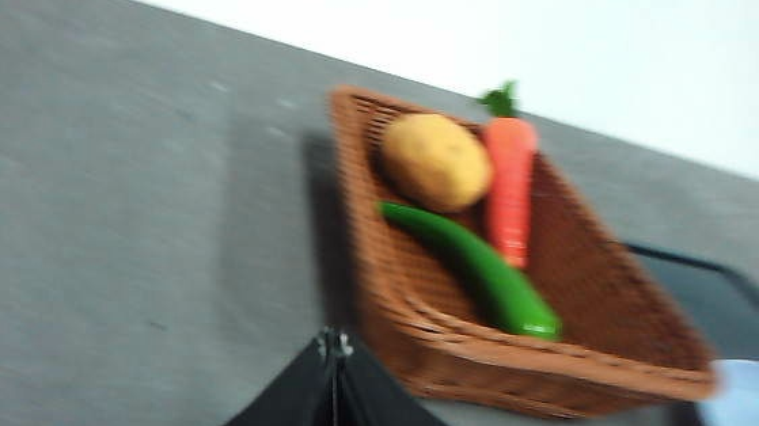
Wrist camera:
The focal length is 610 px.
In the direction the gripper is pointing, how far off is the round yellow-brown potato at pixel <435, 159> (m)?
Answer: About 0.315 meters along the axis.
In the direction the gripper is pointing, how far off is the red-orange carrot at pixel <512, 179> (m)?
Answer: About 0.331 meters along the axis.
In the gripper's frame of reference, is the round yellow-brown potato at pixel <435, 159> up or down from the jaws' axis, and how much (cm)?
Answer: Move the gripper 3.6 centimeters down.
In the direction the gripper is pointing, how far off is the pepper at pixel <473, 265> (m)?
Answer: About 0.237 meters along the axis.
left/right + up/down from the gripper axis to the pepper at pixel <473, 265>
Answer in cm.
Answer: To line the gripper up with the pepper at pixel <473, 265> in its own frame, it should move 8.3 centimeters to the right and 8.2 centimeters down.
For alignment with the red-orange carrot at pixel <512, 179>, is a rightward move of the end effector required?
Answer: Yes
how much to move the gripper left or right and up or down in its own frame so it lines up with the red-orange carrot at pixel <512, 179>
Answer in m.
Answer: Move 0.129 meters to the right and 0.056 meters down.
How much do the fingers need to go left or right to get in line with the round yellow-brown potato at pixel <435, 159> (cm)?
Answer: My estimate is 6.9 centimeters to the right.
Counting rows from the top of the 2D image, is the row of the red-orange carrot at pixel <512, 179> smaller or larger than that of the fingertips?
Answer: The row number is smaller for the red-orange carrot at pixel <512, 179>.
